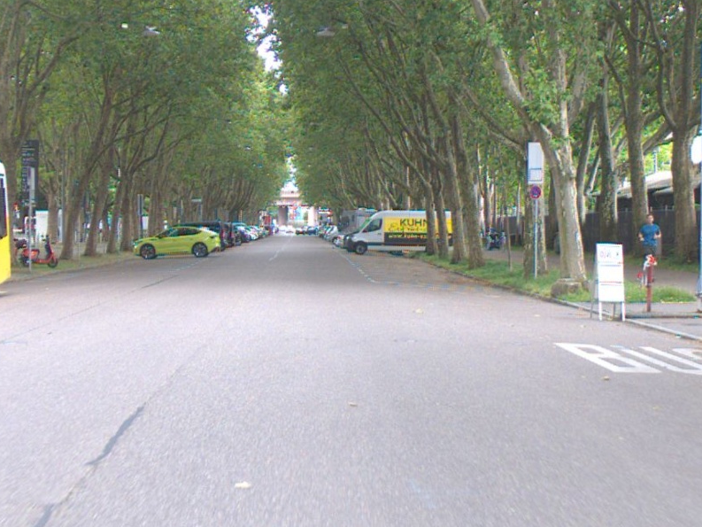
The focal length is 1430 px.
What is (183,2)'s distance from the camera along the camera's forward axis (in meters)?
51.0

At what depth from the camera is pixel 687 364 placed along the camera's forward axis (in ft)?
57.5

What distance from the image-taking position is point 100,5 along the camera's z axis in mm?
50711

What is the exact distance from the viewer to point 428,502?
26.5ft

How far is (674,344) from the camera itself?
68.4 ft

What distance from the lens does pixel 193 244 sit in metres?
75.7

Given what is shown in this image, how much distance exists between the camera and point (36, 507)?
791cm

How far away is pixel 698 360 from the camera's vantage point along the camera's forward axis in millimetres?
18169
